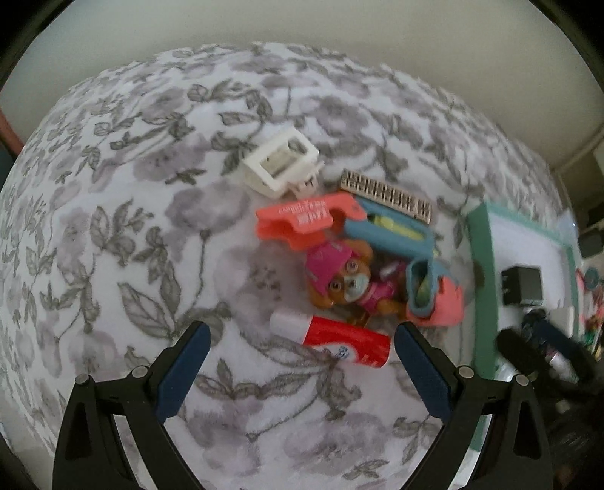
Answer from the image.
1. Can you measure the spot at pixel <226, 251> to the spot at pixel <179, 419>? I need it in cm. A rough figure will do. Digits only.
13
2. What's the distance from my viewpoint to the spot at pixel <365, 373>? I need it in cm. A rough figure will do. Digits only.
14
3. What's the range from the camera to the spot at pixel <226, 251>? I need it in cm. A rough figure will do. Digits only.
16
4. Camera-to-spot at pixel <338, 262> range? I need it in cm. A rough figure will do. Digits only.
12
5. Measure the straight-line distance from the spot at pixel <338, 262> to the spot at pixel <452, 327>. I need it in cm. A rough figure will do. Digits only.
12
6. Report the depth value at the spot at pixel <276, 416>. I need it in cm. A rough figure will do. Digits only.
13
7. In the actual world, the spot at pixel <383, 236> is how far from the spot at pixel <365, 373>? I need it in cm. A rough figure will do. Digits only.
10
